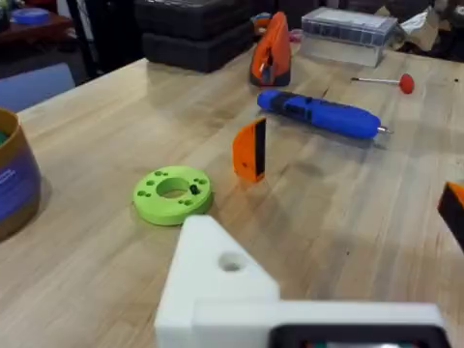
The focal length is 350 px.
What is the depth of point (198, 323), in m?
0.110
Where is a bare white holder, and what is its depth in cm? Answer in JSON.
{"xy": [217, 280], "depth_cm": 12.3}
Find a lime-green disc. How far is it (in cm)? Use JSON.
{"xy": [172, 194], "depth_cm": 42.4}
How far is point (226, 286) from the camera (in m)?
0.121
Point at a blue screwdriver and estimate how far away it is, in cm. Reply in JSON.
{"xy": [324, 114], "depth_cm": 54.2}
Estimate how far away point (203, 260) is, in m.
0.130
